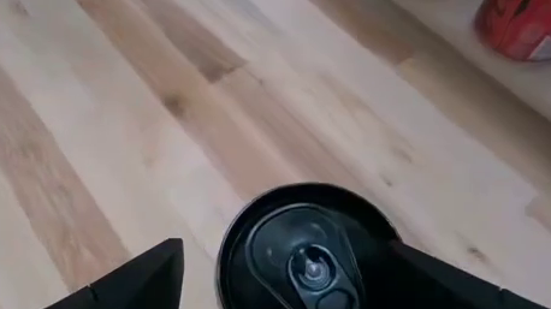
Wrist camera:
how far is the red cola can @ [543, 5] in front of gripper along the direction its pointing approximately 6.4 inches
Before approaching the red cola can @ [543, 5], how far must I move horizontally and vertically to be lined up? right 6.6 inches, then up 3.1 inches
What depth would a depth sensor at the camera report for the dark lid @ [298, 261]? approximately 4.2 inches
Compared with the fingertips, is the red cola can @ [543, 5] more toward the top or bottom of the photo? top
